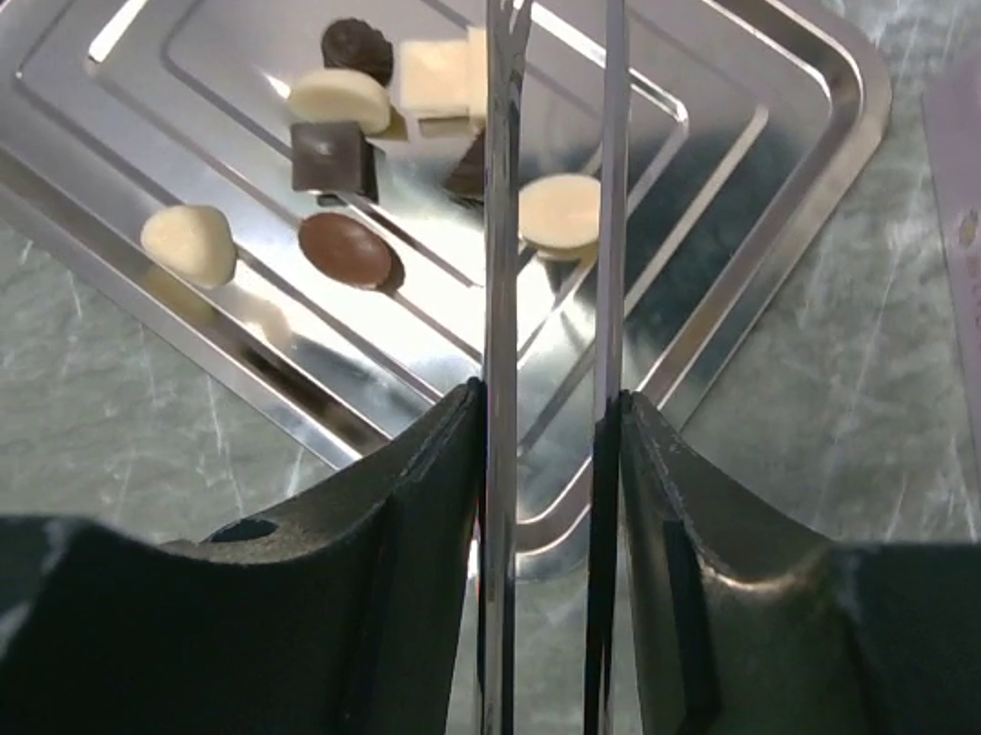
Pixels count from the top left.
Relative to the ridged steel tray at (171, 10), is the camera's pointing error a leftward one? no
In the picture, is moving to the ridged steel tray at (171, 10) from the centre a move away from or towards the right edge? away from
